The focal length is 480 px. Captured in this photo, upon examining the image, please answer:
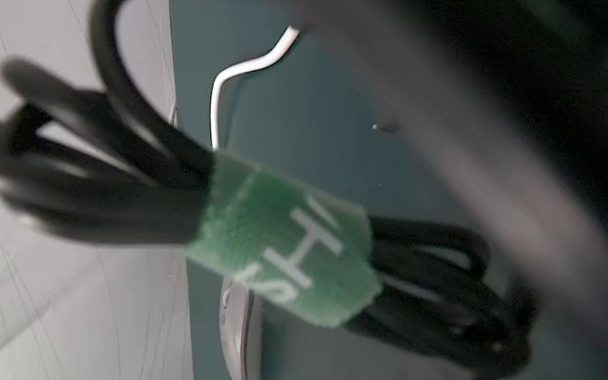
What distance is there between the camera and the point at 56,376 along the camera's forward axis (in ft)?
2.03

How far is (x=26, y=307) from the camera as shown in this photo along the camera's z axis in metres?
0.60

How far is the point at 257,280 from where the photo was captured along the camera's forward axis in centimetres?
6.4

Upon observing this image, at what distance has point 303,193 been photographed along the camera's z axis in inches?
2.54

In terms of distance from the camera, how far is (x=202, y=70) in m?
0.51

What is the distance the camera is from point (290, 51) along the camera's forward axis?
321 mm

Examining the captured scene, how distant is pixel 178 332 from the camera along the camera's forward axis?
0.68 m

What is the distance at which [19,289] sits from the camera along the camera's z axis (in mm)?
599
